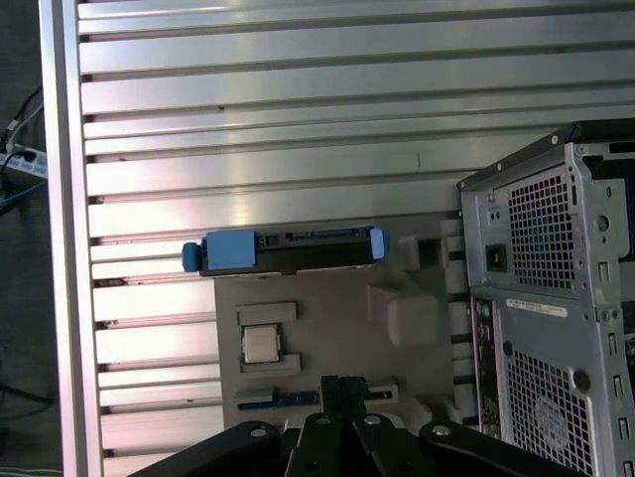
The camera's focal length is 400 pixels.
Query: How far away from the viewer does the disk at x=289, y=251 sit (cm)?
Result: The estimated depth of the disk at x=289, y=251 from the camera is 22.3 centimetres.
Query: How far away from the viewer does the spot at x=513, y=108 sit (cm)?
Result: The estimated depth of the spot at x=513, y=108 from the camera is 39.2 centimetres.
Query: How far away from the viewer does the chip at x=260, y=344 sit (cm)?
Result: The estimated depth of the chip at x=260, y=344 from the camera is 35.7 centimetres.
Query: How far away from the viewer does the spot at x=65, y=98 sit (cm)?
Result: The estimated depth of the spot at x=65, y=98 from the camera is 38.2 centimetres.
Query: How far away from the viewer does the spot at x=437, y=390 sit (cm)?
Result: The estimated depth of the spot at x=437, y=390 from the camera is 37.0 centimetres.
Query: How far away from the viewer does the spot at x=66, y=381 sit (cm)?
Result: The estimated depth of the spot at x=66, y=381 from the camera is 36.7 centimetres.
